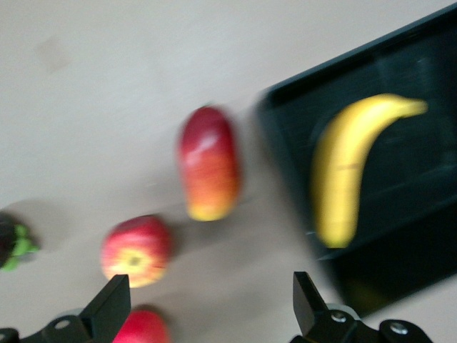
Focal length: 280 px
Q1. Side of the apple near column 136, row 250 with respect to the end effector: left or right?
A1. left

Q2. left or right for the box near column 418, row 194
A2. right

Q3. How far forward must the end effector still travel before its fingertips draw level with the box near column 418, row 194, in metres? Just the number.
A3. 0.20

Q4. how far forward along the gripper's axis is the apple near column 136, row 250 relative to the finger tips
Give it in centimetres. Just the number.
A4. 11

